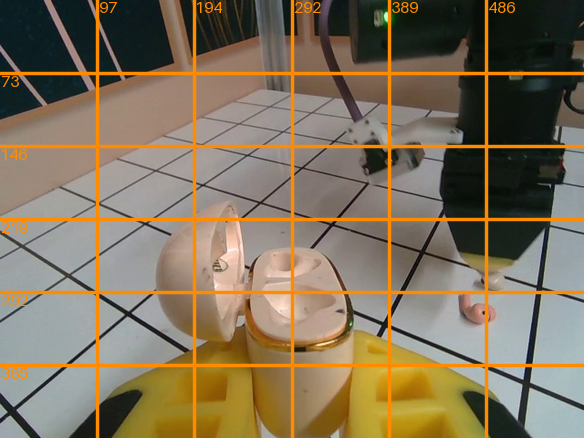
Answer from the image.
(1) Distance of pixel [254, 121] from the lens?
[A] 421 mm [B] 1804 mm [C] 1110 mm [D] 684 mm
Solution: D
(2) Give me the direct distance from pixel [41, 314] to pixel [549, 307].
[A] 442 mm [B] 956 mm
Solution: A
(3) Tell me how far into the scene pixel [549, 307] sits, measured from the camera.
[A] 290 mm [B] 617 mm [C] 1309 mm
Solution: A
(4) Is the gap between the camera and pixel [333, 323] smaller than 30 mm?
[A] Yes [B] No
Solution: B
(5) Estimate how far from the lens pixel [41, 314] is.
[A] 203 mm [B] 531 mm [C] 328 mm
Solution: C
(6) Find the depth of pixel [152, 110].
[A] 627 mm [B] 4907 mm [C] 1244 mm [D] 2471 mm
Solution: A
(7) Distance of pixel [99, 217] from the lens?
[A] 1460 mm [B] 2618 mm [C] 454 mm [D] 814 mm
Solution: C
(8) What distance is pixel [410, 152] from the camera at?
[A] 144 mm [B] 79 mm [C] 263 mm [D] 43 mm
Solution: C
